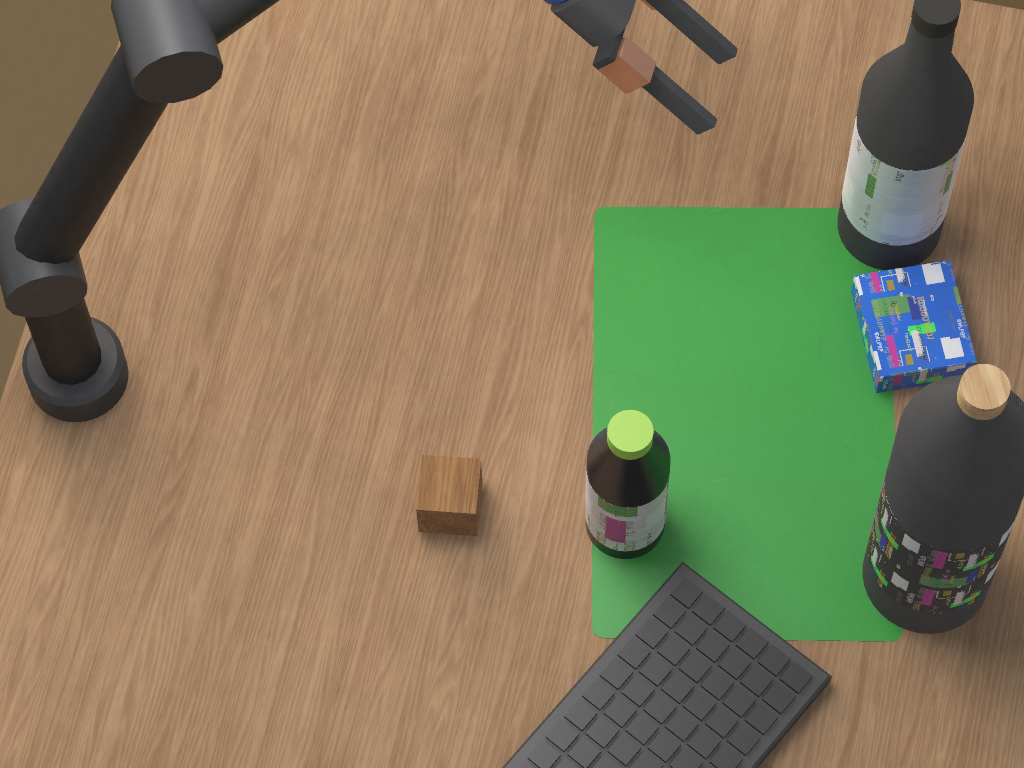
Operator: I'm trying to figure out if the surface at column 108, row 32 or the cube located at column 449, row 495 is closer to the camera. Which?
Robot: The cube located at column 449, row 495
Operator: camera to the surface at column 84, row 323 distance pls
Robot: 202 cm
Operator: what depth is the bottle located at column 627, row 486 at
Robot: 195 cm
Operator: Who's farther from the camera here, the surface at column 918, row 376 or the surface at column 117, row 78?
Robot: The surface at column 918, row 376
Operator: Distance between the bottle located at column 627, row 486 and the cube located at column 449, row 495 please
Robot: 15 cm
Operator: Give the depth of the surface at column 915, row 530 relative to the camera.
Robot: 188 cm
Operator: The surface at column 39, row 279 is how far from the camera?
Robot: 191 cm
